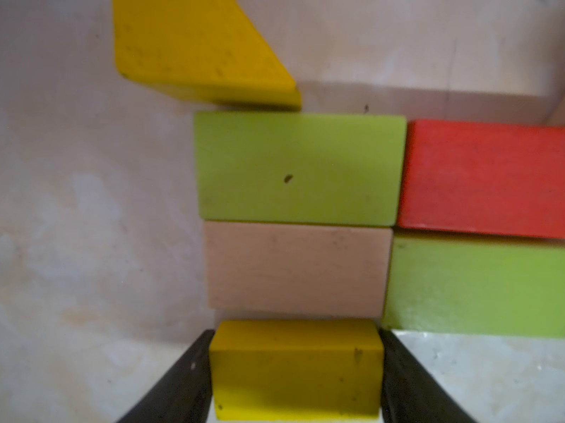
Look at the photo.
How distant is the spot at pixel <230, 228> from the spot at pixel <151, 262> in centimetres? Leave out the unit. 4.4
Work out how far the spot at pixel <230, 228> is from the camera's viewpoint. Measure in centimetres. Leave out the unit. 7.6
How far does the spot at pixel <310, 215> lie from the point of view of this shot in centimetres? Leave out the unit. 7.2
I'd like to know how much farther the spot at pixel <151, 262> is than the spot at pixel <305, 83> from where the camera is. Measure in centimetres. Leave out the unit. 2.0
